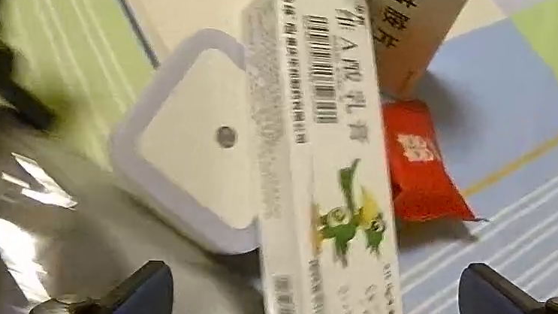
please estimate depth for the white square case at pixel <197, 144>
Maybe 18.5cm.
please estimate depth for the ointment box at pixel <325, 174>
Maybe 17.9cm.
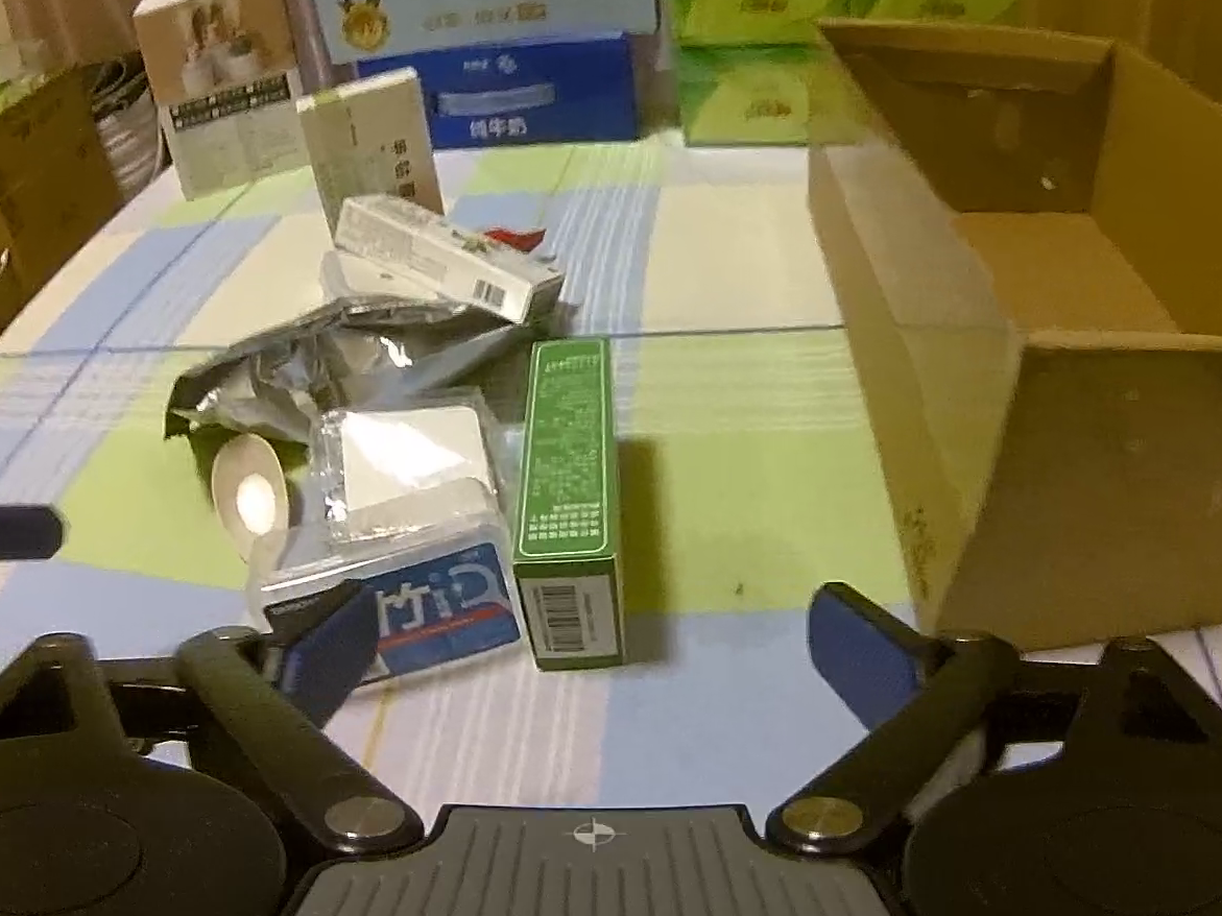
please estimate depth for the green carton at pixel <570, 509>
Maybe 23.9cm.
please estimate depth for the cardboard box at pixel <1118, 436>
Maybe 17.0cm.
